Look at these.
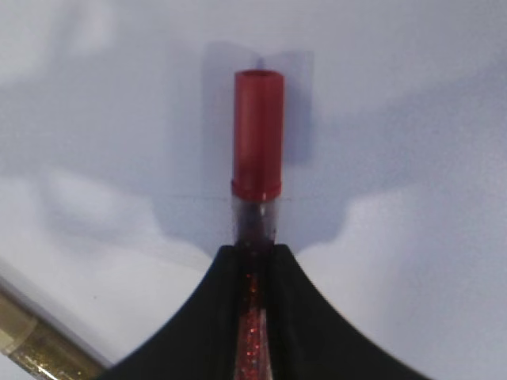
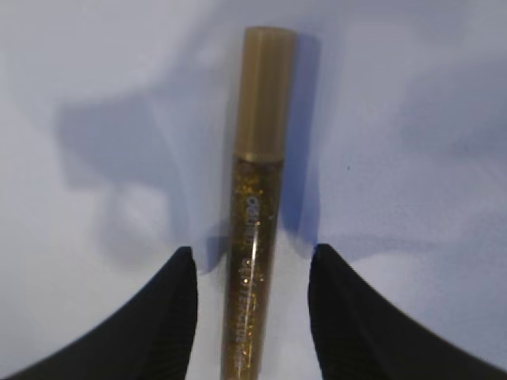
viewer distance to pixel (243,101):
0.100 m
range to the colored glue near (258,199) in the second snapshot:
0.107 m
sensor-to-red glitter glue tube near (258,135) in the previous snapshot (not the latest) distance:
0.096 m
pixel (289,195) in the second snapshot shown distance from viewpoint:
0.120 m
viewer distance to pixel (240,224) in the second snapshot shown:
0.111 m
